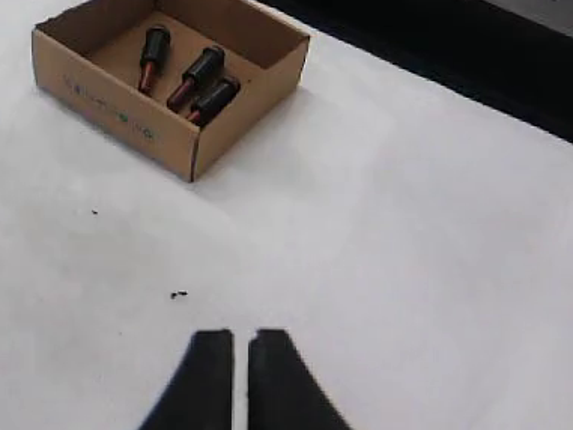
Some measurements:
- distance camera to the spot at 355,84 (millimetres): 598
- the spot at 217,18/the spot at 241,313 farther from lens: spot at 217,18
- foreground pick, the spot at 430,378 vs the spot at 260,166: spot at 430,378
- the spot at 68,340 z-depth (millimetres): 413
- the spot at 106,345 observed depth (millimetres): 415
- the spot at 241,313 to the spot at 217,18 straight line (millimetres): 266
